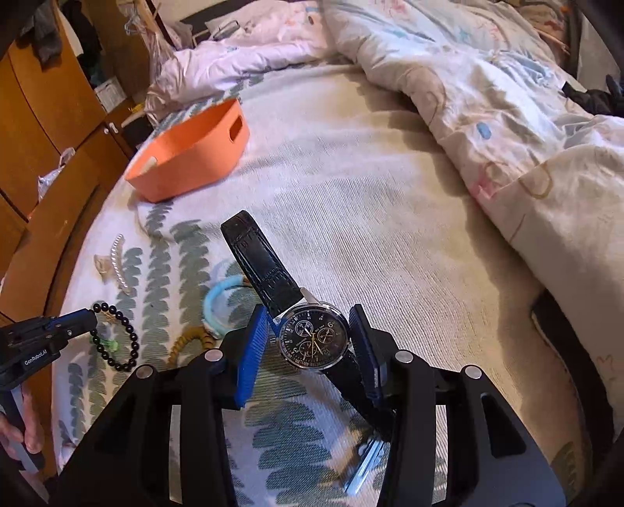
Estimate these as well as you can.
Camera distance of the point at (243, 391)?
2.7 in
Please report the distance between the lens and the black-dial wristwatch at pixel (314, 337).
4.4 in
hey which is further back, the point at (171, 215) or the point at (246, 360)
The point at (171, 215)
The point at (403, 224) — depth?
8.0 in
